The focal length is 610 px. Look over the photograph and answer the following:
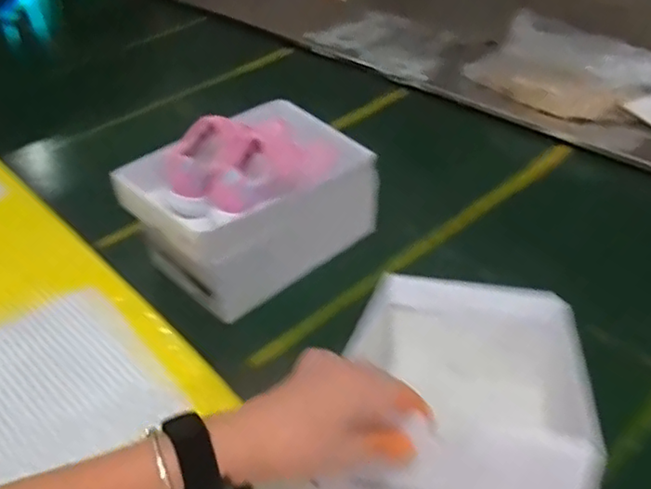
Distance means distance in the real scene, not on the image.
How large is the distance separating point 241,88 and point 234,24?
1.529ft

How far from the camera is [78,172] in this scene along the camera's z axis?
4.215 feet

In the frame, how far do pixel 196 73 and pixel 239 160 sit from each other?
115.9 centimetres

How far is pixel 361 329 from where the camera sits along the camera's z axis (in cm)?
69.7

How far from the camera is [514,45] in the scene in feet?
4.027

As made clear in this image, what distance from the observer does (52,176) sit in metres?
1.267

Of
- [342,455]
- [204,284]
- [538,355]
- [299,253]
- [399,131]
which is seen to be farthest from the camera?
[399,131]

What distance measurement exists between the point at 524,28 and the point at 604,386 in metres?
0.817

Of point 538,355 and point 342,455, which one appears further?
point 538,355

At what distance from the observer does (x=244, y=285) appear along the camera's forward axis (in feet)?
2.604

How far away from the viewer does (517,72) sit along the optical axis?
1.225 m

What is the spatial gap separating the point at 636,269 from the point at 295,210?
46.0 cm

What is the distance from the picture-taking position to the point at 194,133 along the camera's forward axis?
80.9cm

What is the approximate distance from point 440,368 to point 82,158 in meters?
0.964

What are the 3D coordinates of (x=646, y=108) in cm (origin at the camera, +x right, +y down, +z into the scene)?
(54.4, -22.8, 111.5)

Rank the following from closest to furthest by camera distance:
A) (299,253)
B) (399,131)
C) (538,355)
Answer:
(538,355) < (299,253) < (399,131)

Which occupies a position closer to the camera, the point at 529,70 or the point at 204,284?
the point at 204,284

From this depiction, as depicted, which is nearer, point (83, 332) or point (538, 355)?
point (538, 355)

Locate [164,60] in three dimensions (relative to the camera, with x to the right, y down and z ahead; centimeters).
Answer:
(-46.2, -52.2, 176.0)

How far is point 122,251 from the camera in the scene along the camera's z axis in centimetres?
111.6

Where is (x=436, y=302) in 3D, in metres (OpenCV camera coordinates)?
(0.119, 0.064, 0.672)

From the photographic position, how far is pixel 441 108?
1.280 meters

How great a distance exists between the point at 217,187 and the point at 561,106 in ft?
2.390
